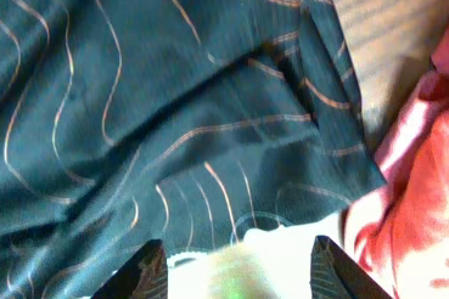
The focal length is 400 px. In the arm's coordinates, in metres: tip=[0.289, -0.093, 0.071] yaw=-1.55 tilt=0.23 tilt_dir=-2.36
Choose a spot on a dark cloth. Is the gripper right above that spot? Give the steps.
Dark cloth: at (106, 88)
Where the gripper would land: (204, 95)
Offset right in the picture ≈ -0.038 m
Offset up in the picture ≈ 0.007 m
Picture right, in the arm's axes = (cos(yaw), sin(yaw)) = (cos(-1.55), sin(-1.55)) = (0.021, -1.000)
Picture up, in the arm's axes = (-sin(yaw), cos(yaw)) = (1.000, 0.021)
Move = offset right × picture right + offset up × picture up = -0.038 × (0.021, -1.000) + 0.007 × (1.000, 0.021) = (0.006, 0.038) m
Target = tip + move = (0.289, -0.093) + (0.006, 0.038) = (0.295, -0.055) m
Distance to move = √(0.006² + 0.038²) = 0.038 m
Lined up (within 0.02 m)? 0.038 ≥ 0.02, so no
